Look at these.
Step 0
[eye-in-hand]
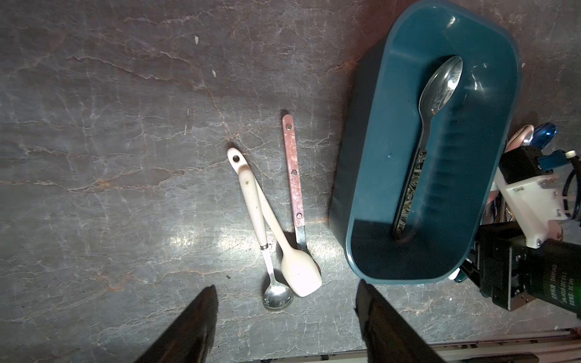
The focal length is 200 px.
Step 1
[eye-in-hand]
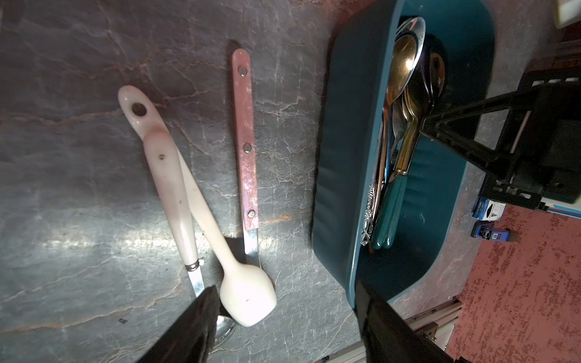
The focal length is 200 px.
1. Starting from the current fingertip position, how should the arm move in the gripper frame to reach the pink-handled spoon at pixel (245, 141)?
Looks like 29 millimetres left, 47 millimetres up and 73 millimetres forward.
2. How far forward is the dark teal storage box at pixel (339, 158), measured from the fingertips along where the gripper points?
82 millimetres ahead.
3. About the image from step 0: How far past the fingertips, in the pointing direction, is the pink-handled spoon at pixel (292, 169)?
138 millimetres.
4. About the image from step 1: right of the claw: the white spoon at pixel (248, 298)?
Nope
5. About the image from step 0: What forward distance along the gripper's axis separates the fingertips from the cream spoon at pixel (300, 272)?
Around 96 millimetres to go.
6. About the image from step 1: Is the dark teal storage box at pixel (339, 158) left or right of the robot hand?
Easy: right.
